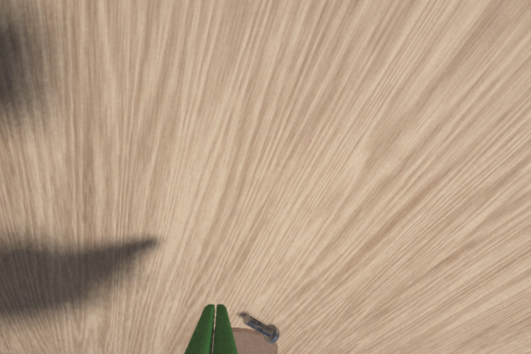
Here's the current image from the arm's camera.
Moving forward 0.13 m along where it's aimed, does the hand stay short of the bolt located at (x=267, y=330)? no
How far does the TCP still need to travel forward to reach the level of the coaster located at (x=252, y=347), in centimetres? Roughly 7.0 cm.
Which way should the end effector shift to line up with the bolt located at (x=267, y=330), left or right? Right, as far as I can tell.
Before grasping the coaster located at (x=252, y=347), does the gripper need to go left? no
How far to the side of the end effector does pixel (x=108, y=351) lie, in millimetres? From here, 135 mm left.
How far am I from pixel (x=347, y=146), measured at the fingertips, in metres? roughly 0.100 m
